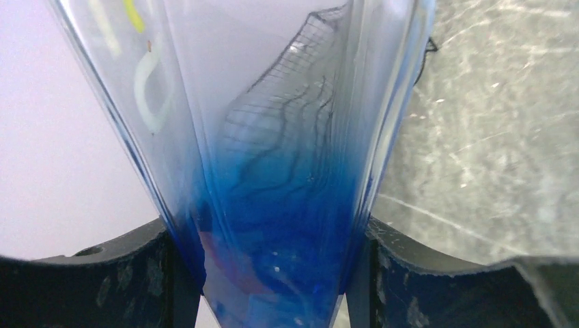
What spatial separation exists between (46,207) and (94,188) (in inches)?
2.72

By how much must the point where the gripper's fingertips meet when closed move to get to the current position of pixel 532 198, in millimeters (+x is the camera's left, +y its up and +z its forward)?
(-264, -17, 159)

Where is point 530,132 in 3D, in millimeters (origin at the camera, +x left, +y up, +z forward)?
(-271, 38, 327)

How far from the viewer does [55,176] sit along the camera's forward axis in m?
0.462

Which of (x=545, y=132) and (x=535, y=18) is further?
(x=535, y=18)

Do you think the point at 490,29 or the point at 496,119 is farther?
the point at 490,29

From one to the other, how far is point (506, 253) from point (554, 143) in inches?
5.00

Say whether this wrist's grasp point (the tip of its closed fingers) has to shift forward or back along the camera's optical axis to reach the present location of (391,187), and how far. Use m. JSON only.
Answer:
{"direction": "forward", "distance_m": 0.284}

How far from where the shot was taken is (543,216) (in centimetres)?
29.8

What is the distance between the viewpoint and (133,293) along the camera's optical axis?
71mm

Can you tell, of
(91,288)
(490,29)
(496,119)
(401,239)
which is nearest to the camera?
(91,288)

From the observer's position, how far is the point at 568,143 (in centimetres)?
30.1

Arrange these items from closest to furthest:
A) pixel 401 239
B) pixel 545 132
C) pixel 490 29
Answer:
1. pixel 401 239
2. pixel 545 132
3. pixel 490 29

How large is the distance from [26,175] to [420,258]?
1.858 ft

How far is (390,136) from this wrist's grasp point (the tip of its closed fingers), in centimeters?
37.7

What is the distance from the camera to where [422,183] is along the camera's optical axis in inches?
15.81

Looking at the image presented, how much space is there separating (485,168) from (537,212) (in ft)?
0.226

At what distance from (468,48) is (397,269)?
449 millimetres

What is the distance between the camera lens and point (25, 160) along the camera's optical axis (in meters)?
0.441

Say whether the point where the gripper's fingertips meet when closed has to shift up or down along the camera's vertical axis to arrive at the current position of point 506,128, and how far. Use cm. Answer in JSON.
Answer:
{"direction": "up", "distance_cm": 6.2}

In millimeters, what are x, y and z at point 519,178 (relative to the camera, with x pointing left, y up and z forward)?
(-255, -13, 322)

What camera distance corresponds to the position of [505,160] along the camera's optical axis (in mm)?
336

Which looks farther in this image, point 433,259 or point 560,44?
point 560,44

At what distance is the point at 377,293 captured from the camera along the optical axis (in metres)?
0.089

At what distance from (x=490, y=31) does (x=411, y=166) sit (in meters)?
0.209

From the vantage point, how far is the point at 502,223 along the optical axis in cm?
32.1

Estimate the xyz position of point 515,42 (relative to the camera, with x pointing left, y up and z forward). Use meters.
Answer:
(-0.285, 0.156, 0.367)
